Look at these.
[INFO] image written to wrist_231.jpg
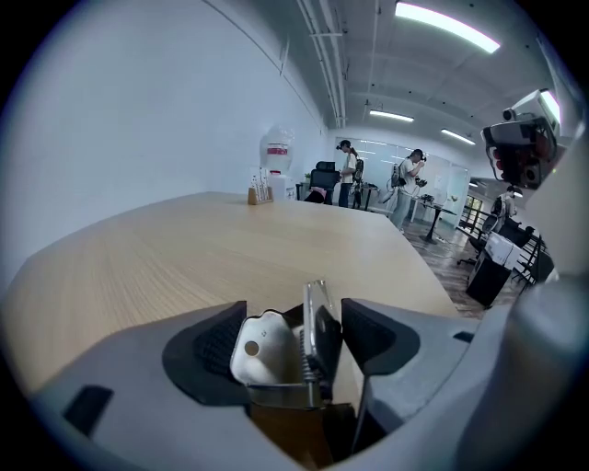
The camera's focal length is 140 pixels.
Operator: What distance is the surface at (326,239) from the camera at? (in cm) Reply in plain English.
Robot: Estimated at 27 centimeters.
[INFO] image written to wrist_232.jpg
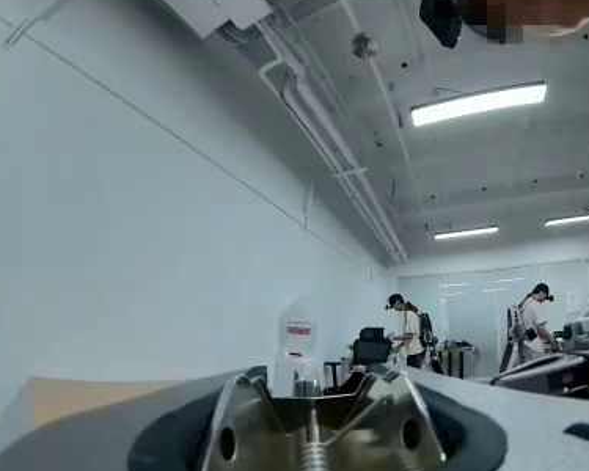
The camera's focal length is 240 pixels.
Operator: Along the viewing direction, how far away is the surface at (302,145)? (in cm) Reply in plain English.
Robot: Around 287 centimeters.
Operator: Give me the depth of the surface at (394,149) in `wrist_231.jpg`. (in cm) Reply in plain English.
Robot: It's 379 centimeters away.
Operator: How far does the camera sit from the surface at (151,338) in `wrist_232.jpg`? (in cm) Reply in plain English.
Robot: Maybe 109 centimeters.
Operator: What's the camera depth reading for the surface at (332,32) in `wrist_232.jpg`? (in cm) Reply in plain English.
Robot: Maybe 195 centimeters.
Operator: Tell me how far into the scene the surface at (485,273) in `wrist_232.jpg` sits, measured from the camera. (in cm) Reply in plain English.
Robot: It's about 431 centimeters away.
